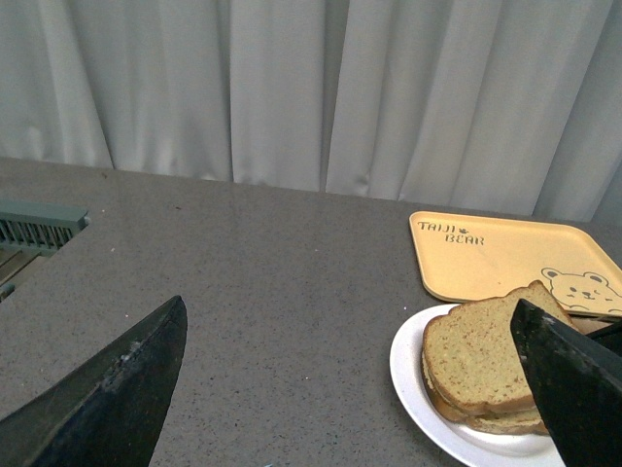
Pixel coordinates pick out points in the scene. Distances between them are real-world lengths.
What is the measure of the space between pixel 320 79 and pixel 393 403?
503mm

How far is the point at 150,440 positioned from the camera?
0.271 feet

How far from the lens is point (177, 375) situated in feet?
0.308

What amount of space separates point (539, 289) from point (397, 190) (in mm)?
383

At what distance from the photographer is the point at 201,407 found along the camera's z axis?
1.207 ft

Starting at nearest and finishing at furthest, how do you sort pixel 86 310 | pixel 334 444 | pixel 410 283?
pixel 334 444
pixel 86 310
pixel 410 283

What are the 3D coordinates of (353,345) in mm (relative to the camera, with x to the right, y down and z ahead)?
(49, 122, 444)

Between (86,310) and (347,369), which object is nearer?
(347,369)

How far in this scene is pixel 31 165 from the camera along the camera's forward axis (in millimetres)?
799

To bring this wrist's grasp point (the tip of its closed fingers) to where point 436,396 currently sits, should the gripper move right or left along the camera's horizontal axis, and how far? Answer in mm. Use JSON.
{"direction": "right", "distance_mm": 110}

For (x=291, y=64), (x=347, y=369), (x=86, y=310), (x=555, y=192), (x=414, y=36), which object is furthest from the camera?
(x=555, y=192)

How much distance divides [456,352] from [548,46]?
0.494 metres

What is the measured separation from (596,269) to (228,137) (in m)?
0.665

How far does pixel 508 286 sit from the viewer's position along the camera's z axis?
1.797 feet

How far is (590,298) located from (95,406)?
643 millimetres

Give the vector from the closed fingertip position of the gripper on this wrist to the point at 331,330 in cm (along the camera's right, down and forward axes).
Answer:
(1.7, 8.7, 36.1)

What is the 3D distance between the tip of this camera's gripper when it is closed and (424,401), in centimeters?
30.7

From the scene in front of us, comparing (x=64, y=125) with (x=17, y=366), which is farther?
(x=64, y=125)

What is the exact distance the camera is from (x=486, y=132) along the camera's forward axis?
0.657 m

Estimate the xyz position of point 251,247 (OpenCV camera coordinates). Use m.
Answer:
(-0.091, 0.013, 0.596)

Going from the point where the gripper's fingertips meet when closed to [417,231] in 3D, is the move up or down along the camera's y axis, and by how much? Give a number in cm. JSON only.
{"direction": "up", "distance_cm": 3.5}

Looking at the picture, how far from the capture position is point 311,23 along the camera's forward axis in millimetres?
595

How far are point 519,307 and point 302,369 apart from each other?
13.47 inches

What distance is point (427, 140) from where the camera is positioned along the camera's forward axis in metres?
0.665

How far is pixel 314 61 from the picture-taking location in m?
0.625

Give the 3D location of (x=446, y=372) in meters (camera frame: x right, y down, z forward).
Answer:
(0.127, 0.124, 0.361)

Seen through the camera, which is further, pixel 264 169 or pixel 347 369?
pixel 264 169
